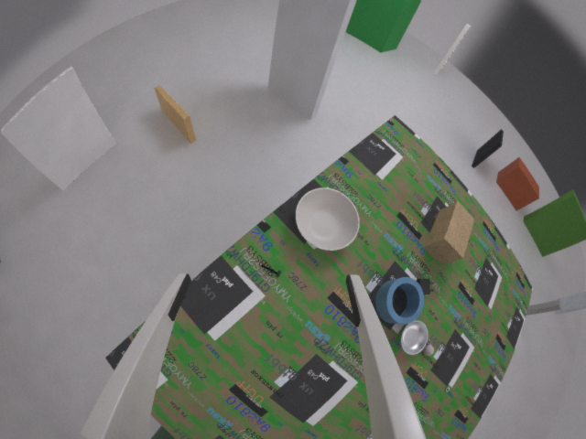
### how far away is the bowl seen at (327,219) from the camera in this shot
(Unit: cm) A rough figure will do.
52 centimeters

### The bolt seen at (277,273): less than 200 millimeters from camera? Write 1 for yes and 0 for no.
0

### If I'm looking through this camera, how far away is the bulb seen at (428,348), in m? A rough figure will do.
0.42 meters

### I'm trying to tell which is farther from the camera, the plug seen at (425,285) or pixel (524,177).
Pixel (524,177)

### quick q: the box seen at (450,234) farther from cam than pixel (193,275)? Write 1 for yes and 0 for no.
0

